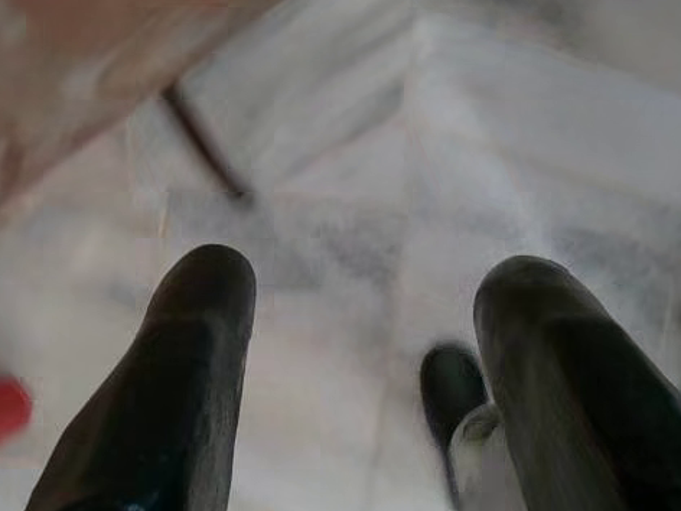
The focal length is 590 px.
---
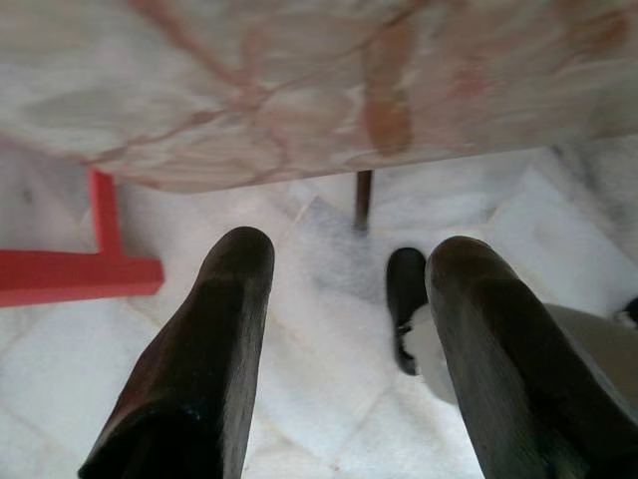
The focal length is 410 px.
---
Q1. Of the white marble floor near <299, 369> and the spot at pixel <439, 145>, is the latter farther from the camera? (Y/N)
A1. N

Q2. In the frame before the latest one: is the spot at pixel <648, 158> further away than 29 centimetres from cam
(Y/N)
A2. Y

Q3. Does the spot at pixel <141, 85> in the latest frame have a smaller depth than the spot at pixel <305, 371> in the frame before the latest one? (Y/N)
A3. Y

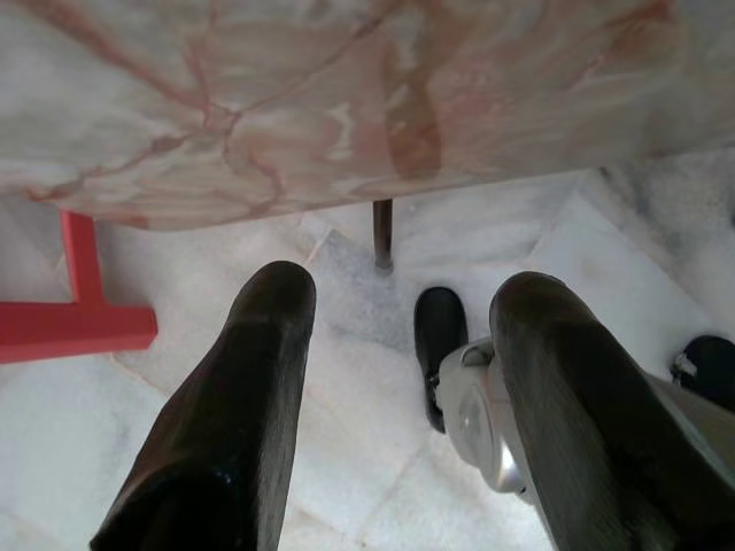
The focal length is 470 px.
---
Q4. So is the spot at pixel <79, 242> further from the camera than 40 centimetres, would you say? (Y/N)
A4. Y

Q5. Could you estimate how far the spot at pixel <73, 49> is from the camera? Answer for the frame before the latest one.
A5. 14.4 centimetres

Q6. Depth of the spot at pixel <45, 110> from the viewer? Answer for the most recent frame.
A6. 16.7 centimetres

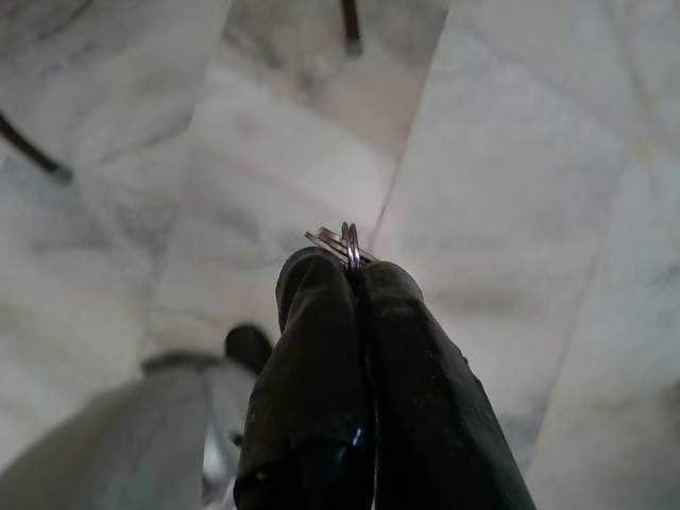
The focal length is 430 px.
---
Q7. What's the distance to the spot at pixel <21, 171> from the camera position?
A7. 62.8 centimetres

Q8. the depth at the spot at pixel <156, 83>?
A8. 63.2 centimetres

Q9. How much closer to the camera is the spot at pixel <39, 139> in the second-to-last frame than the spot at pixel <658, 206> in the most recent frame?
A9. 48.2 centimetres

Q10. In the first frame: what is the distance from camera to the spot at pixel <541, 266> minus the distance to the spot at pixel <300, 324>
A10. -54.8 centimetres

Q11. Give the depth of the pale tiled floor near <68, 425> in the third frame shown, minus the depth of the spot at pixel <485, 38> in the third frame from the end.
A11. 53.8 centimetres

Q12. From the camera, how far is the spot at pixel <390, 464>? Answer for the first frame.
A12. 64.0 centimetres

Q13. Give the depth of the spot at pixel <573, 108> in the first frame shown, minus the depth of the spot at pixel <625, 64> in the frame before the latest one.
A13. 44.0 centimetres

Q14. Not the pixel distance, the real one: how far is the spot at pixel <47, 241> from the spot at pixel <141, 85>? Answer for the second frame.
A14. 69.8 centimetres

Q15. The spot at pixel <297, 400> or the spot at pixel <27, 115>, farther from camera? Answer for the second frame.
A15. the spot at pixel <297, 400>

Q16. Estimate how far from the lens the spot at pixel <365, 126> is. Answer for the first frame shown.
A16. 64.4 centimetres

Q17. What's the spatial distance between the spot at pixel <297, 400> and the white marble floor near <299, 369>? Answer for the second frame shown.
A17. 5.2 centimetres

